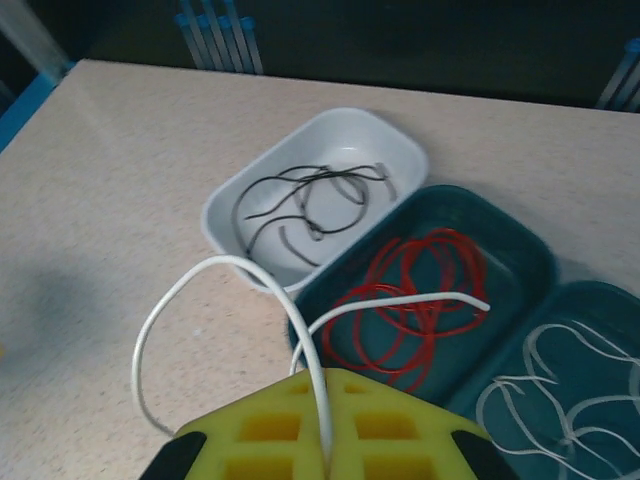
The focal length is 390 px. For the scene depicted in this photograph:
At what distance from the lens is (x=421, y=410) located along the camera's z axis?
0.070 metres

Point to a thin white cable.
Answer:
[231,258]

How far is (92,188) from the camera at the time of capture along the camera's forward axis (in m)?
0.563

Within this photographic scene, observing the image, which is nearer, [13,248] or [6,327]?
[6,327]

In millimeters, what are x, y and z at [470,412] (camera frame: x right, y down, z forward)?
(137, 155, 356)

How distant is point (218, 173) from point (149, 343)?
0.793 ft

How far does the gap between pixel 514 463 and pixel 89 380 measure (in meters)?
0.433

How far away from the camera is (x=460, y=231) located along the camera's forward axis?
1.447 feet

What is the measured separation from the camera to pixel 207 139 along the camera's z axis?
58.1cm

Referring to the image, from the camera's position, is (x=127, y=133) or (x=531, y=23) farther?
(x=127, y=133)

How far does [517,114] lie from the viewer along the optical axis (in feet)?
1.742

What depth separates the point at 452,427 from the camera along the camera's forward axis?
6.4cm

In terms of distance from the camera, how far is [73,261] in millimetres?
504

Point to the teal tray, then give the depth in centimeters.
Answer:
(497, 213), 38.8 centimeters

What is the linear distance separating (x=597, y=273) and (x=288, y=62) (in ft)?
1.652

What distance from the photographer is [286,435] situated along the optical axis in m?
0.073

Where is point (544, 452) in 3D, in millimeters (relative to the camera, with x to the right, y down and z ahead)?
(193, 181, 335)

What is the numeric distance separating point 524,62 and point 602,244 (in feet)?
0.826
